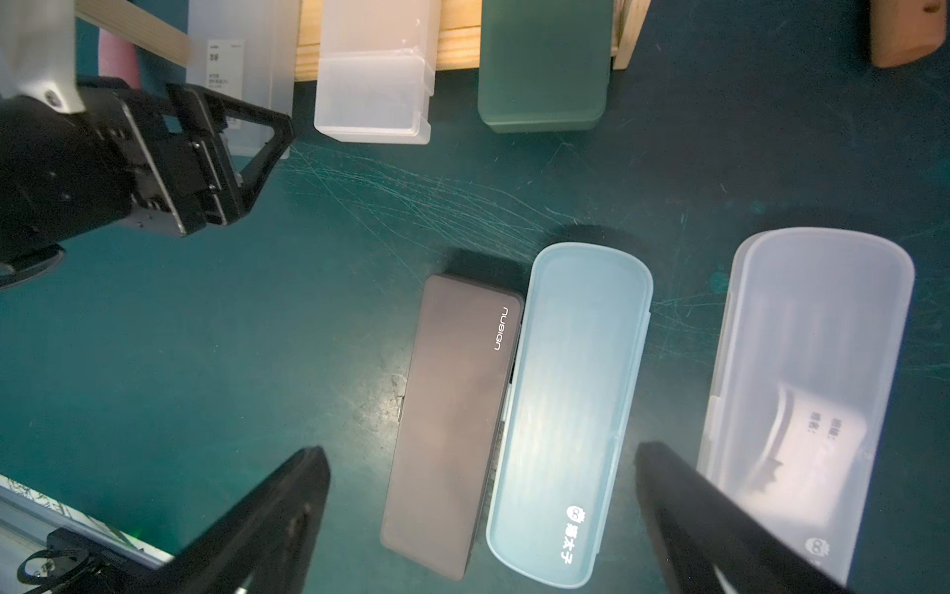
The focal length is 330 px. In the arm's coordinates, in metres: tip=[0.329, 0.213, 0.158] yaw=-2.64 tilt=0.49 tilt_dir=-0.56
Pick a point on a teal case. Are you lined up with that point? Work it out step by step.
Teal case: pixel (585, 318)
Spot straight below the gripper: (526, 357)
Gap right in the picture ≈ 0.037 m
Gap up in the picture ≈ 0.026 m
Picture right, in the arm's axes = (cos(yaw), sin(yaw)) = (cos(-2.64), sin(-2.64)) = (-0.877, -0.481)
Picture up, in the arm's axes = (-sin(yaw), cos(yaw)) = (0.481, -0.877)
Move = gap right × picture right + gap up × picture up = 0.037 × (-0.877, -0.481) + 0.026 × (0.481, -0.877) = (-0.020, -0.041) m
New position = tip + move = (0.329, 0.213) + (-0.020, -0.041) = (0.309, 0.172) m
Distance to move = √((-0.020)² + (-0.041)²) = 0.046 m
Lined up (within 0.02 m)? 0.046 ≥ 0.02, so no
